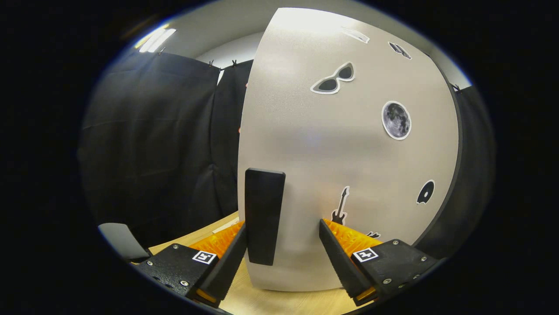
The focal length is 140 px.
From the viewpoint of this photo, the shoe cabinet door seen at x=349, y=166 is 13.4 cm away.
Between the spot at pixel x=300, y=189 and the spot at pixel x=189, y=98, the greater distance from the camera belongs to the spot at pixel x=189, y=98.
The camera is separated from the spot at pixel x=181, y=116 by 69.1 cm.
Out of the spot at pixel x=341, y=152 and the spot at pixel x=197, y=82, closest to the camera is the spot at pixel x=341, y=152.
